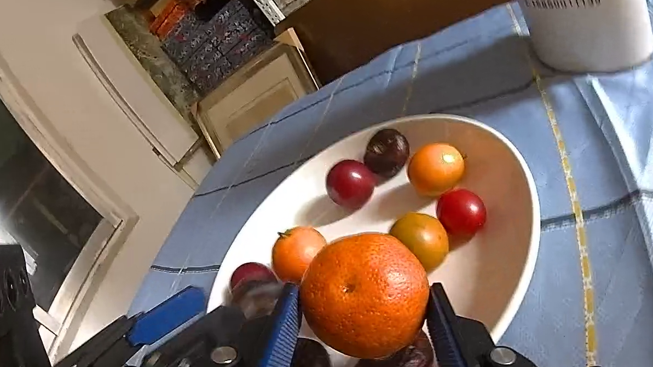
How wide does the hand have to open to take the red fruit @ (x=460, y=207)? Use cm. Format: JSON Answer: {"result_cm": 2.7}
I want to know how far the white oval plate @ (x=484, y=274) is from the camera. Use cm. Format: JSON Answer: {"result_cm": 17.5}
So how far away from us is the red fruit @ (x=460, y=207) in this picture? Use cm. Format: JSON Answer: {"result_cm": 19.1}
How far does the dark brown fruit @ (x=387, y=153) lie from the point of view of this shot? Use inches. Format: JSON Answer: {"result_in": 11.0}
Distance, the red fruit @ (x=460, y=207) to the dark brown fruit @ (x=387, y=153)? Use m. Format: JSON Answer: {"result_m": 0.106}
